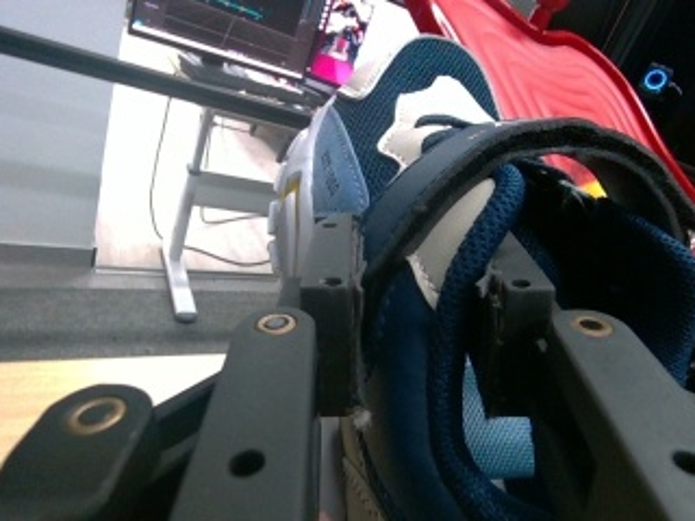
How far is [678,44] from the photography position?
4.421 ft

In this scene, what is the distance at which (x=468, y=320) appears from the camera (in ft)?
0.292

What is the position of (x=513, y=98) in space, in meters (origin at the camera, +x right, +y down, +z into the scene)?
(0.126, -0.122, 0.347)

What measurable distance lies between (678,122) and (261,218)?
1.870 meters

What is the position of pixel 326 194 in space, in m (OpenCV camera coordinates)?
(-0.006, -0.020, 0.141)

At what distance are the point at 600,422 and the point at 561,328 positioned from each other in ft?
0.060

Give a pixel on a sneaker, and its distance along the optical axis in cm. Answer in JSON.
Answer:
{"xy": [428, 218], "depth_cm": 9.0}

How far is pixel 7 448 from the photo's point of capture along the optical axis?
0.389 m

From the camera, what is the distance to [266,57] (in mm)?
1649

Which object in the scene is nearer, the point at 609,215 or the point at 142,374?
the point at 609,215

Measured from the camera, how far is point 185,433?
0.071 m

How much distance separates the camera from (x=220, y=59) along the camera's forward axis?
5.161 ft

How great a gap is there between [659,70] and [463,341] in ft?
5.667

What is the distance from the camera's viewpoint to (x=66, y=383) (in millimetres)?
458

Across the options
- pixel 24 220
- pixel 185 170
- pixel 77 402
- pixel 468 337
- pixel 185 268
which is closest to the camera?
pixel 77 402

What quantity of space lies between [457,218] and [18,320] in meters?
1.598

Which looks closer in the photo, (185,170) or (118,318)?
(118,318)

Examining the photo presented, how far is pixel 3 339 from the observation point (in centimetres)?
130.1
